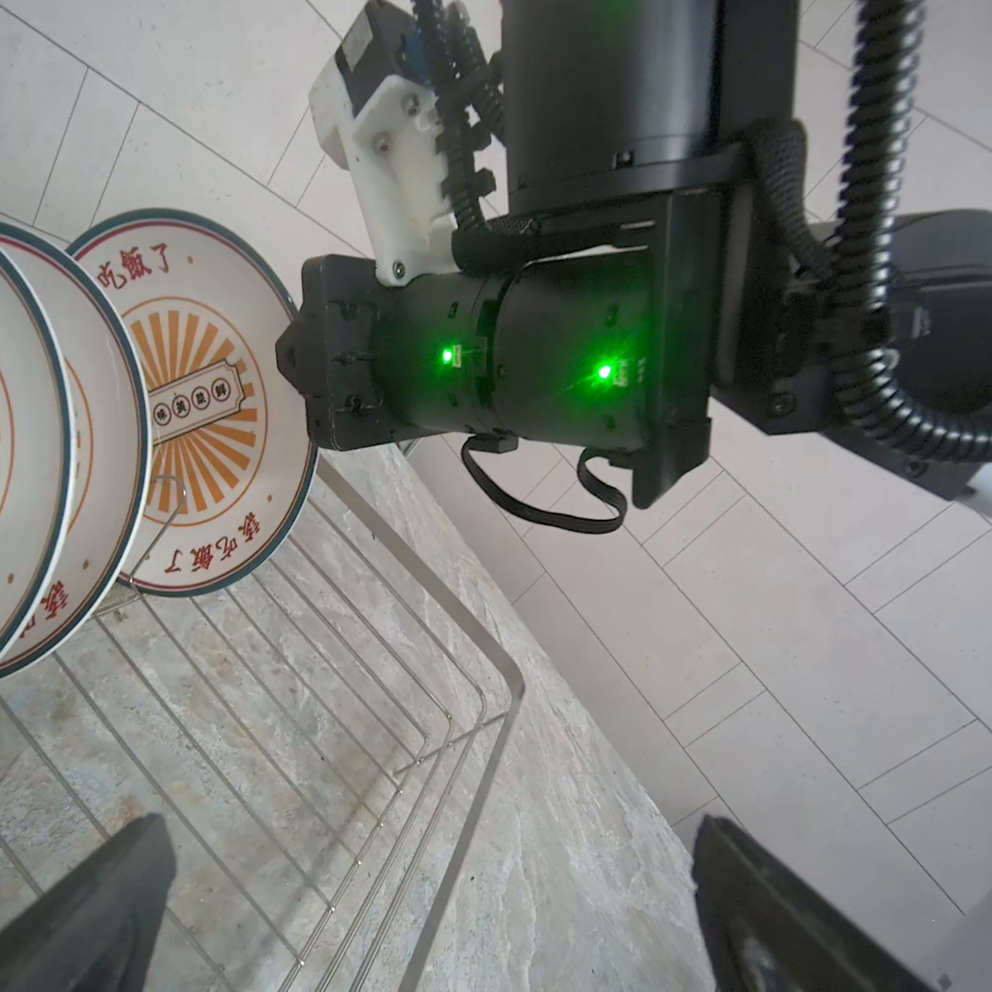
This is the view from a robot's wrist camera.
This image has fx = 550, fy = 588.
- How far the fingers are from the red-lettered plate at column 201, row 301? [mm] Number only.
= 314
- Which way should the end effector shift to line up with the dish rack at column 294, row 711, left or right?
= left
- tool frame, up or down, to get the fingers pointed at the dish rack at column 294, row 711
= down
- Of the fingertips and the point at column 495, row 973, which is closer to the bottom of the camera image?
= the point at column 495, row 973
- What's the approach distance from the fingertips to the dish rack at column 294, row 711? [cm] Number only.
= 23.1
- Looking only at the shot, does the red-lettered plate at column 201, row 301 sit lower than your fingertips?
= no
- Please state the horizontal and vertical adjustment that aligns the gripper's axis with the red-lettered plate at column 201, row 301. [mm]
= left by 128, up by 54
